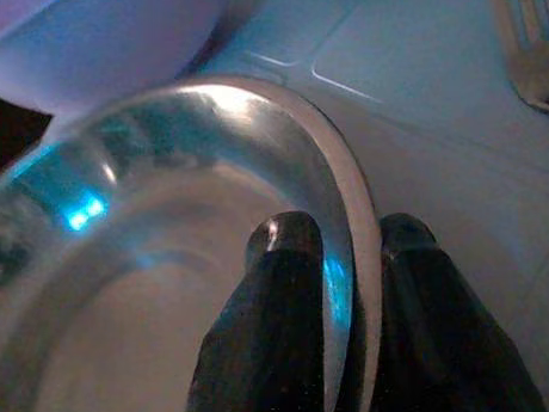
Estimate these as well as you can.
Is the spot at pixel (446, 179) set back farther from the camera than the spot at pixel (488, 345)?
Yes
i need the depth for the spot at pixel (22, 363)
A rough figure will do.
0.16m
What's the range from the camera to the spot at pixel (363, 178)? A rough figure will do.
0.10m
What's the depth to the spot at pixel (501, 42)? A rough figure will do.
0.13m
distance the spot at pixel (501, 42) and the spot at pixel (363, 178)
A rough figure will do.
0.06m
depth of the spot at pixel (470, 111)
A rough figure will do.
0.12m
